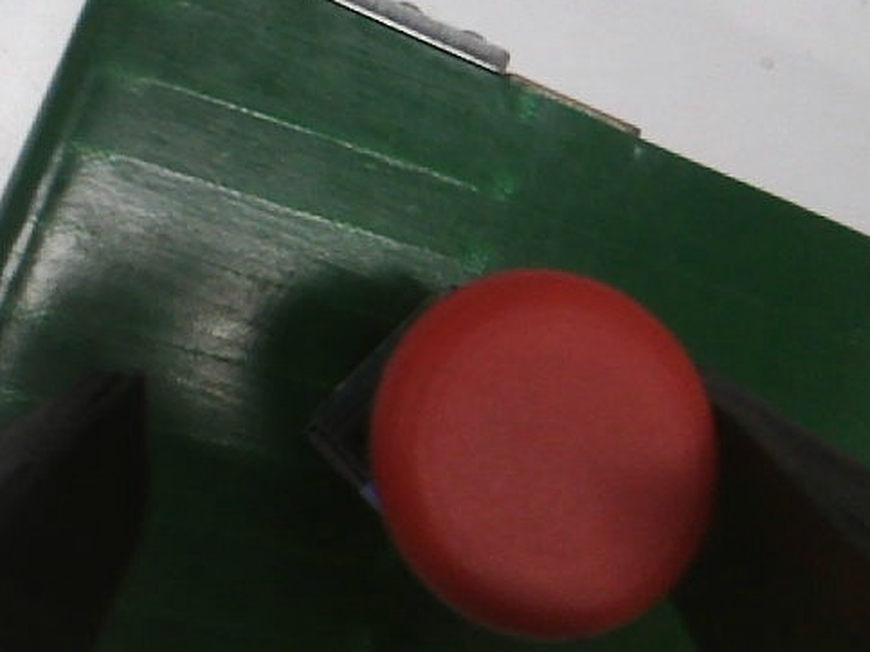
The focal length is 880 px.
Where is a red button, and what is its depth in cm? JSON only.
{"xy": [546, 442], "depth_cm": 10.1}
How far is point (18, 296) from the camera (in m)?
0.154
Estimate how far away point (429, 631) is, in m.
0.165
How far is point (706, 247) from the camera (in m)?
0.186
